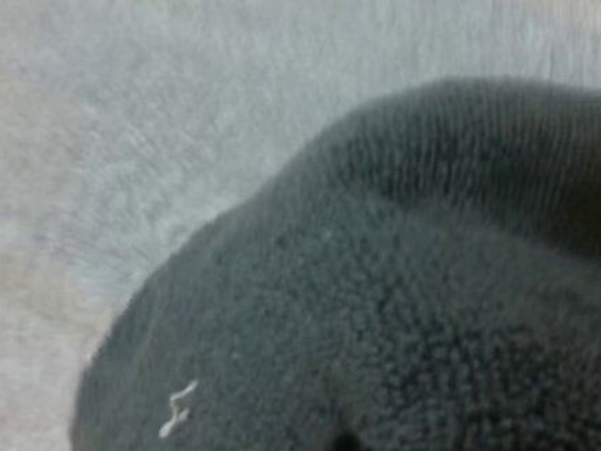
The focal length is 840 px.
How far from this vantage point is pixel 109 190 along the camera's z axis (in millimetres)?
326

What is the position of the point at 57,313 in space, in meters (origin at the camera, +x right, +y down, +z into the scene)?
(-0.090, 0.033, 0.322)

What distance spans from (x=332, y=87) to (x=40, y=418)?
0.162 m

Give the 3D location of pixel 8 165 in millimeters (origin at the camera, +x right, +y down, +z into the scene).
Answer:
(-111, -23, 334)

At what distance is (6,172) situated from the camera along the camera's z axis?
1.094 feet

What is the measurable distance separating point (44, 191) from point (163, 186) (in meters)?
0.047

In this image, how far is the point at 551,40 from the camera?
0.299 metres

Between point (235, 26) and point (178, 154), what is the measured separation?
5.3cm

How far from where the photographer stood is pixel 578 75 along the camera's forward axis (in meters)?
0.295

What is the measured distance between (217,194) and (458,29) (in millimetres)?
107

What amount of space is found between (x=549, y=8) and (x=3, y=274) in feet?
0.737

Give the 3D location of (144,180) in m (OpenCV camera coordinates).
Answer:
(-0.059, -0.017, 0.324)

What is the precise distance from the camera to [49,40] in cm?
33.8

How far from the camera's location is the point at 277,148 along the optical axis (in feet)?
1.032

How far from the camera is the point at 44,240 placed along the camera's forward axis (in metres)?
0.328

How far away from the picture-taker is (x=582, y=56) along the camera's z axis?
0.972ft

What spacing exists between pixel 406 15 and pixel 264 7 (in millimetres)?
54

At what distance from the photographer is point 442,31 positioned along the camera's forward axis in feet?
1.009
